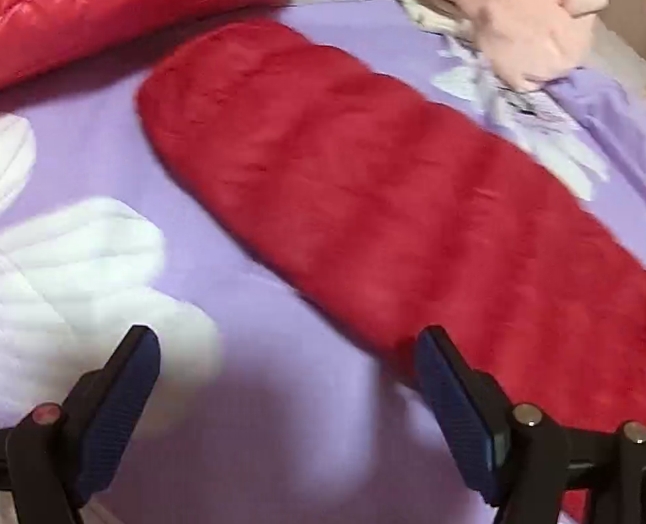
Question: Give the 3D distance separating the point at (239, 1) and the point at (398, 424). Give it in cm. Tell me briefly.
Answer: ~21.9 centimetres

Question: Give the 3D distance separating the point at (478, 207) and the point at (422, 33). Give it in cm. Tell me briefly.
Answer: ~27.9 centimetres

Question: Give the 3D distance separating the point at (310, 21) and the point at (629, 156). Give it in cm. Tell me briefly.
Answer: ~38.4 centimetres

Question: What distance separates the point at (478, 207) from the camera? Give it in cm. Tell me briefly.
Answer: 15.8 centimetres from the camera.

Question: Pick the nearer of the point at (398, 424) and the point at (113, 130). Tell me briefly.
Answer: The point at (398, 424), by the look of it.

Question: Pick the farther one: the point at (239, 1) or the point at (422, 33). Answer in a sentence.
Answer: The point at (422, 33) is further.

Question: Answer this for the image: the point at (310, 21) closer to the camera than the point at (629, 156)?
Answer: Yes.

